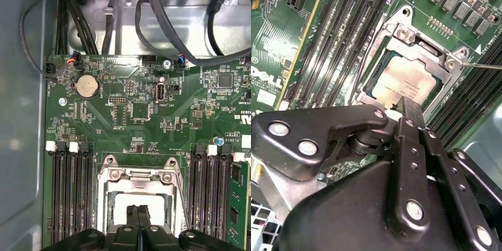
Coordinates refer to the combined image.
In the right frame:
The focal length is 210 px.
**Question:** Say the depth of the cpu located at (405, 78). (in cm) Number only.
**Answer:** 16.6

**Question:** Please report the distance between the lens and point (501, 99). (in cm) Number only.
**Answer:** 18.4

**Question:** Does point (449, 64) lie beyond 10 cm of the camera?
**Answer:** yes

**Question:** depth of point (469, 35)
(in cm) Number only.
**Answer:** 15.5

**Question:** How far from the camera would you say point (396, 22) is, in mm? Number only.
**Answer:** 149

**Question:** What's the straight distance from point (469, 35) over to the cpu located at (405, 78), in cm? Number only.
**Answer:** 6.0

